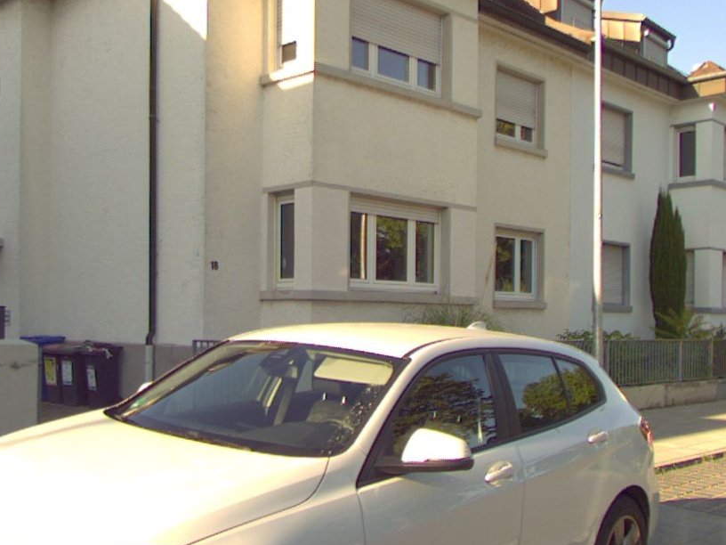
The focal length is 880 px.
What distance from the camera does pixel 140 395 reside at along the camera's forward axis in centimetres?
425

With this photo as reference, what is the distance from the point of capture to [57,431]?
3.67 m

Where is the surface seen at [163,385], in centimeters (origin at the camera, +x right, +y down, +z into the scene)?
(-101, 54, 433)

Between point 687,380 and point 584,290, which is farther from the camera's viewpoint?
point 584,290

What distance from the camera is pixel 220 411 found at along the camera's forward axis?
4776mm

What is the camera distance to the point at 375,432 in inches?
218

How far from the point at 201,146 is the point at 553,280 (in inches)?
380

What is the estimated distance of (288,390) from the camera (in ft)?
16.4

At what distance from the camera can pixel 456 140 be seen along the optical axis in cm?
1507

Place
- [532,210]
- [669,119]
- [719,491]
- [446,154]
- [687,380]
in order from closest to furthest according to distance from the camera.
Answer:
1. [719,491]
2. [446,154]
3. [687,380]
4. [532,210]
5. [669,119]

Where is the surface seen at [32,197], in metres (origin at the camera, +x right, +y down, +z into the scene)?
(-5.65, -1.26, 14.57)

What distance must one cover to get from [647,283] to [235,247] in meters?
13.4

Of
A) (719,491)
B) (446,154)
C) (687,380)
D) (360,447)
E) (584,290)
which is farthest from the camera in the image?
(584,290)

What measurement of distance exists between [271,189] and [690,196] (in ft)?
47.1

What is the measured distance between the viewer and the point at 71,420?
3.89 metres

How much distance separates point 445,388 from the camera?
14.2 ft

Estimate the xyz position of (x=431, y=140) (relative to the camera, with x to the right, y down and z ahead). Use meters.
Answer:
(1.02, -2.00, 14.51)

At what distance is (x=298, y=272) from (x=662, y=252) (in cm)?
1264

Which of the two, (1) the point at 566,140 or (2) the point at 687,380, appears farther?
(1) the point at 566,140

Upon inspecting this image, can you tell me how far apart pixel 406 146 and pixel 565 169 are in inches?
274

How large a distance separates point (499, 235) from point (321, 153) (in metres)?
9.27

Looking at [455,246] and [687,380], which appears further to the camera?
[687,380]

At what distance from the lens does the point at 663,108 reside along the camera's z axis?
23.8 metres
